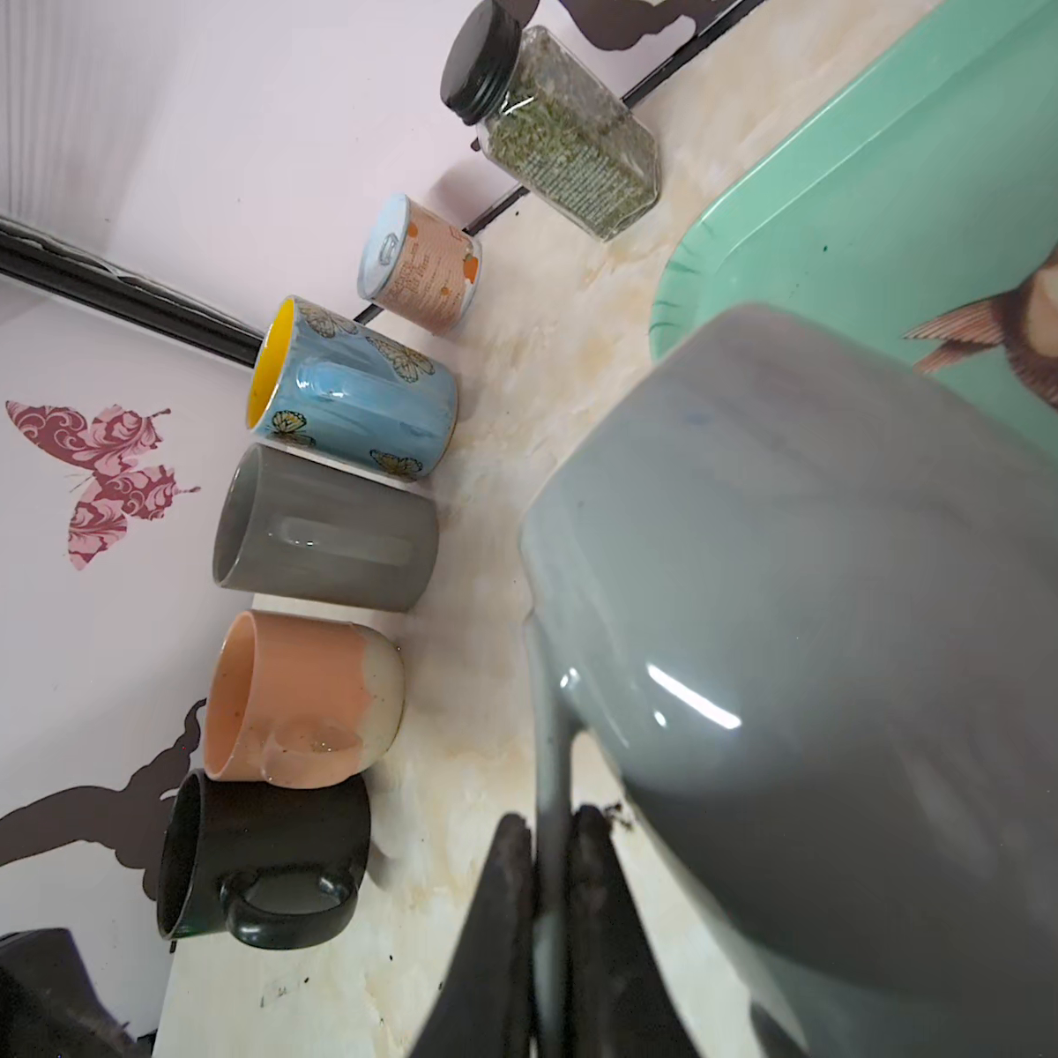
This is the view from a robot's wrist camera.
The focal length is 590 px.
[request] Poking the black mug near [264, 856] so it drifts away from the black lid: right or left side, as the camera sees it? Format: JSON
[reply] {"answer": "right"}
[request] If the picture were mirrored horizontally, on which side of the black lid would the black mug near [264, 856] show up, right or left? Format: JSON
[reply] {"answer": "right"}
